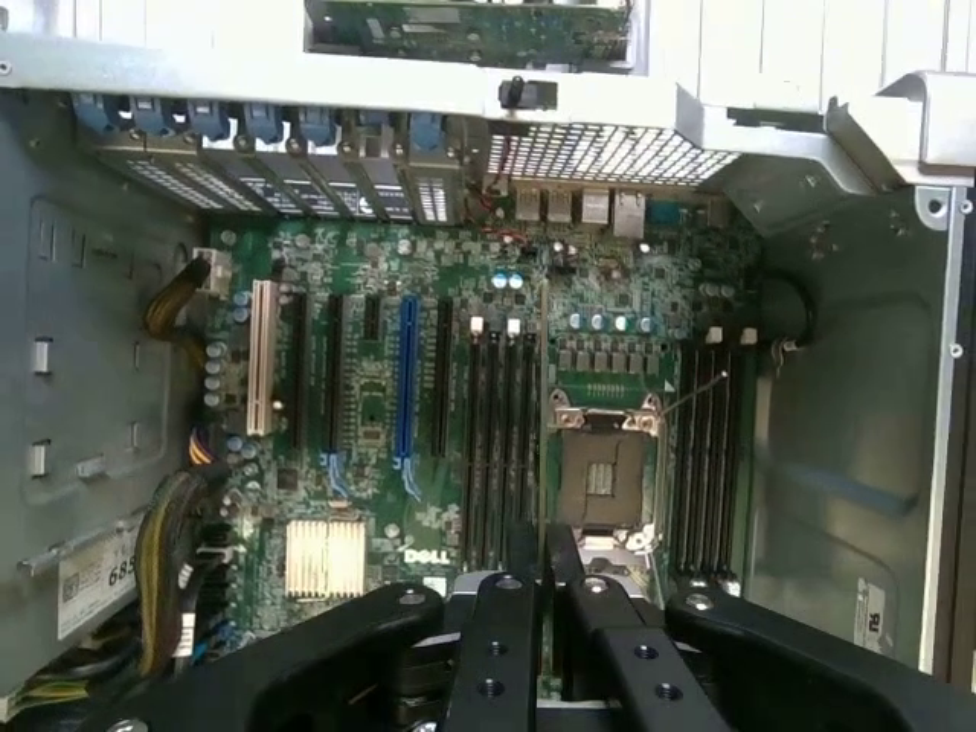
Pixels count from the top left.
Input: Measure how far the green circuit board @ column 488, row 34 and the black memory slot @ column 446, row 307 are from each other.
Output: about 144 mm
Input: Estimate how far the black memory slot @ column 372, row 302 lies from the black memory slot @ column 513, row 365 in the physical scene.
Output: about 88 mm
